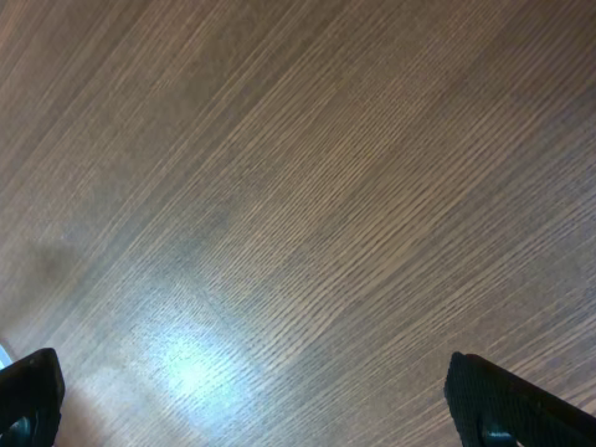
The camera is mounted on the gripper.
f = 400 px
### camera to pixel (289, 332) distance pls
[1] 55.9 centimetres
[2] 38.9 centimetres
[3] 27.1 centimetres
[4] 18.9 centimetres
[3]

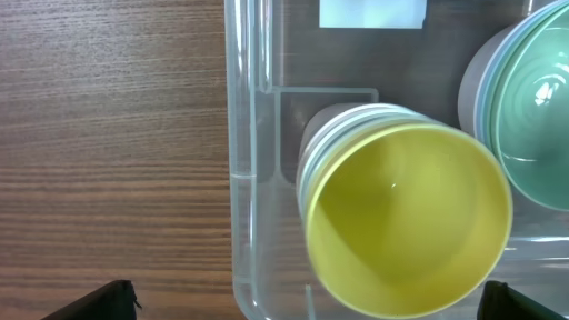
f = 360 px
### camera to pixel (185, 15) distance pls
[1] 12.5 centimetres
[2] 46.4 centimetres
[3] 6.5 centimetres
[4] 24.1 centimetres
[4]

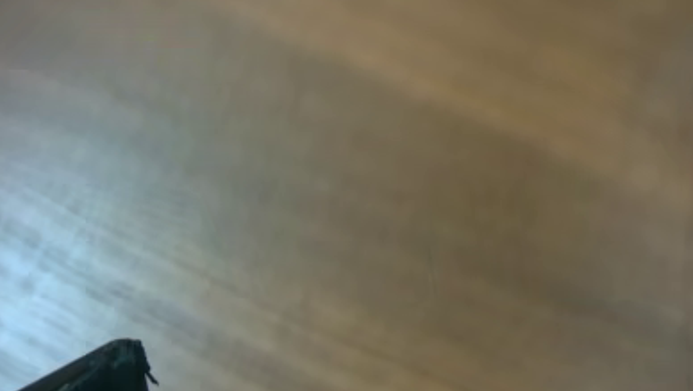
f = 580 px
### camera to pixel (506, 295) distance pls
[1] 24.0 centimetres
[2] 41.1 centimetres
[1]

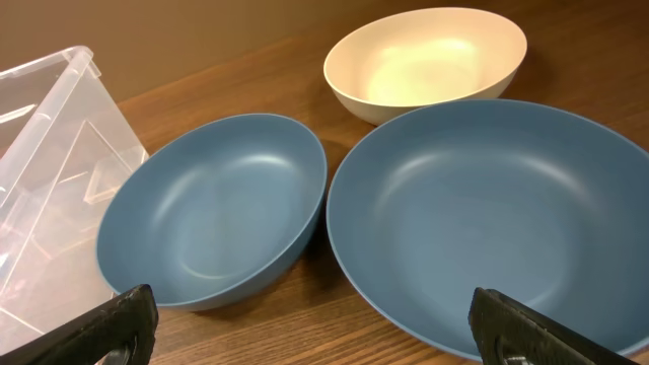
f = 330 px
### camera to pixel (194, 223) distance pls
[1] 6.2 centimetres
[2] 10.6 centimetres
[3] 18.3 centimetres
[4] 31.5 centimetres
[4]

